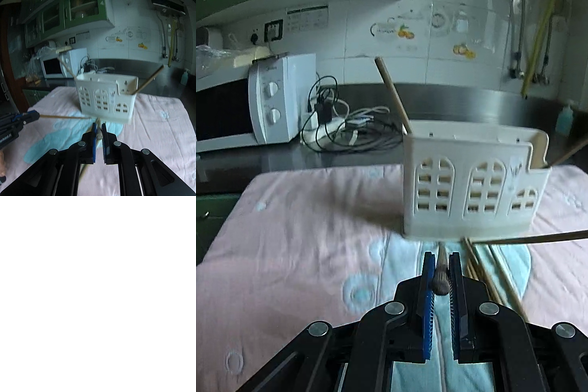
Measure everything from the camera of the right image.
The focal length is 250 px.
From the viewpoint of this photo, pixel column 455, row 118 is 94 cm away.
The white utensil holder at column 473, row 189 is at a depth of 28 cm.
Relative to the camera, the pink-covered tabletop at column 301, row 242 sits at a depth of 32 cm.
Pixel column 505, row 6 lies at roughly 72 cm from the camera.
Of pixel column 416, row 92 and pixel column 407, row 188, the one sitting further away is pixel column 416, row 92.
